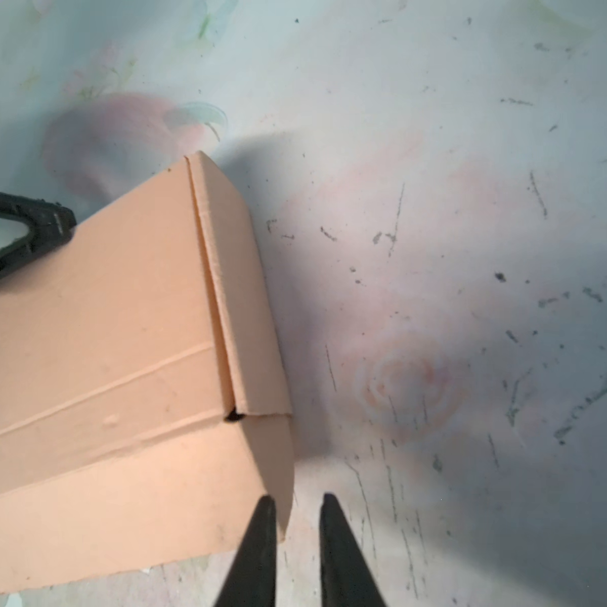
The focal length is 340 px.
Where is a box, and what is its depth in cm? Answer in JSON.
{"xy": [127, 441], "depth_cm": 12.1}
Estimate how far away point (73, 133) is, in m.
0.258
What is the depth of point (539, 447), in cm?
11.0
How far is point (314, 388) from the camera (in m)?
0.144
